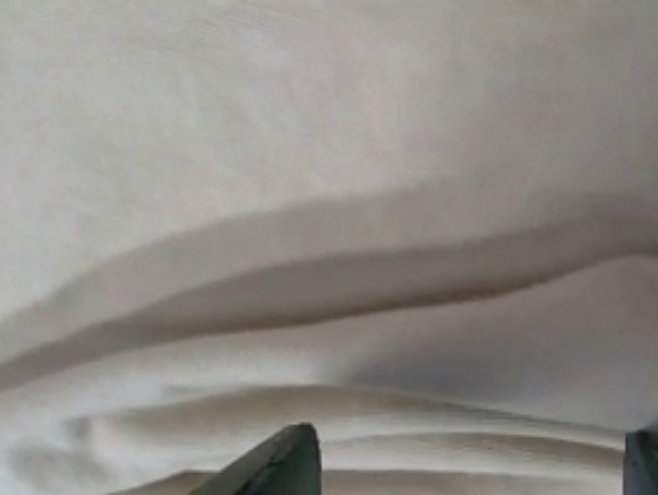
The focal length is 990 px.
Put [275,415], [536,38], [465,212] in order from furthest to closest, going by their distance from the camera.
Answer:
[275,415] → [465,212] → [536,38]

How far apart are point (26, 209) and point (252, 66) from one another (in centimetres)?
6.4

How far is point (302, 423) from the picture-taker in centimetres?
16.1

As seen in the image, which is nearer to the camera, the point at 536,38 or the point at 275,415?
the point at 536,38

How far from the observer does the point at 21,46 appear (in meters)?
0.176

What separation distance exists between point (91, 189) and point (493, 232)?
7.6cm

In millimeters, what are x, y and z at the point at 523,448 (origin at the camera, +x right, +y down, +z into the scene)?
(34, 35, 167)

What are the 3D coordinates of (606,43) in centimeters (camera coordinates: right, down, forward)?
(3.7, -2.7, 13.0)

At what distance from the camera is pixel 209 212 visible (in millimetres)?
179

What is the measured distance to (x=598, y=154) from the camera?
13.9 cm

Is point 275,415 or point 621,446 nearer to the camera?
point 621,446

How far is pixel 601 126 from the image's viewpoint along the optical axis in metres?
0.137

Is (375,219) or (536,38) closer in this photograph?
(536,38)

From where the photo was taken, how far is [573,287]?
14.7 cm

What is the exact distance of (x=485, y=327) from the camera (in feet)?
0.502

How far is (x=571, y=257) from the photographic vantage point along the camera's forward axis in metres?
0.151

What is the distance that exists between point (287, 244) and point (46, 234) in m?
0.053

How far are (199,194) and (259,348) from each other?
2.9 centimetres

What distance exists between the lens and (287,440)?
138 mm

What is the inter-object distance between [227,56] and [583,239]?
0.202 ft

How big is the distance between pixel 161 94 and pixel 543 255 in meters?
0.067

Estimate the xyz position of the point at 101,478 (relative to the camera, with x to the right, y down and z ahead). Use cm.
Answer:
(-4.3, 4.5, 19.8)

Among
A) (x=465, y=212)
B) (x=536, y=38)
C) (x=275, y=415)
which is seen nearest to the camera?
(x=536, y=38)
